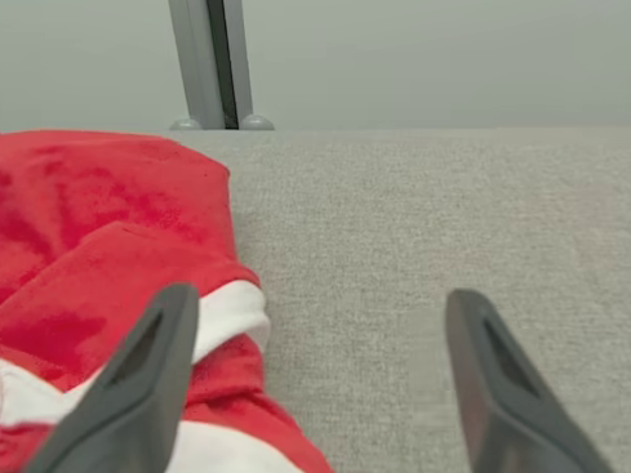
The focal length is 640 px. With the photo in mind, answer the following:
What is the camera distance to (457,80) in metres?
0.654

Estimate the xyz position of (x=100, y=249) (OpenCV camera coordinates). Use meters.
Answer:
(-0.064, 0.004, 0.190)

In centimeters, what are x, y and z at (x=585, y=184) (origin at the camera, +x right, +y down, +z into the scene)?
(13.0, -2.5, 30.4)

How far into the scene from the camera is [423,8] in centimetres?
61.8

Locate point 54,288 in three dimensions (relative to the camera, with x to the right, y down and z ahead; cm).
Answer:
(-7.3, 1.4, 17.7)

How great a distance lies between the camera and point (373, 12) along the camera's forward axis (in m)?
0.623

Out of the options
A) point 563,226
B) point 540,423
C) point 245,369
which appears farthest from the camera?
point 563,226

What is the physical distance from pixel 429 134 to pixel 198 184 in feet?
0.585

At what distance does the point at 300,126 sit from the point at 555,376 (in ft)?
1.770

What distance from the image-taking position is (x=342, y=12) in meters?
0.626

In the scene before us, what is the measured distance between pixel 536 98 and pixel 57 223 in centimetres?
56.4

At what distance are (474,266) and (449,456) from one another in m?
0.092

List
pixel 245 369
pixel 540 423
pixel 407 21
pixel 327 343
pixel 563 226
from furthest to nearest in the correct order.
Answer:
pixel 407 21, pixel 563 226, pixel 327 343, pixel 245 369, pixel 540 423

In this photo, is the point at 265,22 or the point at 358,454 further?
the point at 265,22

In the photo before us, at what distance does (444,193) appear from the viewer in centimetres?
29.9

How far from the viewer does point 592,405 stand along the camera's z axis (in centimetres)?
18.8

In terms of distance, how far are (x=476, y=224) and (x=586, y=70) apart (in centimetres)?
44.4

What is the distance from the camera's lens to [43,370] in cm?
16.9

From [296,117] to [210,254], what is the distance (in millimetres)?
502

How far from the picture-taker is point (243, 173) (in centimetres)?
32.7

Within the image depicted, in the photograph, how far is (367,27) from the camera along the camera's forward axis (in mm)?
633

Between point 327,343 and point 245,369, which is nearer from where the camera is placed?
point 245,369

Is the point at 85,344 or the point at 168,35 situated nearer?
the point at 85,344
